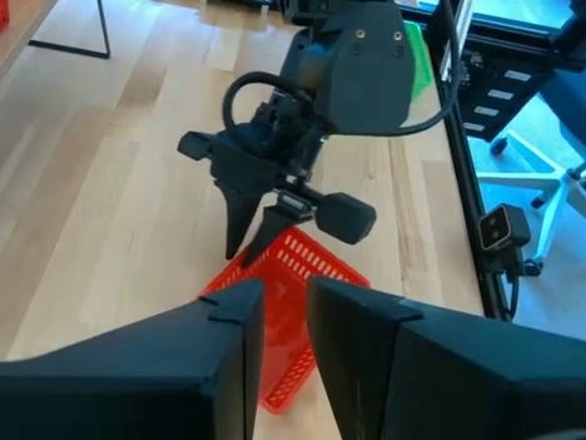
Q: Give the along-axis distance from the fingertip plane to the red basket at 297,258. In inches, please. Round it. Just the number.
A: 11
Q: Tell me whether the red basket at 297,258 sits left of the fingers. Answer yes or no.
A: no
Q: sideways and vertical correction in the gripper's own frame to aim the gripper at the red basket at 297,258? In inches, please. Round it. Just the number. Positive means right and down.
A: (2, 4)
